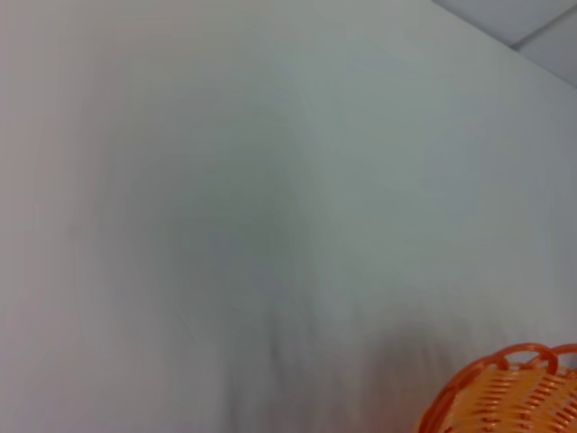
(1) Depth reading at the surface at (132, 192)?
Solution: about 7.3 inches
(2) Checking: how far is the surface at (315, 179) from my camera right now?
Solution: about 9.6 inches
(3) Along the camera's optical axis, how much farther is the surface at (398, 188) than the surface at (149, 77)?
Solution: about 3.0 inches
(4) What distance is the surface at (56, 164) from the camera at?
Solution: about 6.7 inches
(5) Going by depth from the camera, is the surface at (400, 207) the nearer one relative to the surface at (325, 363)? True or false?
Solution: false
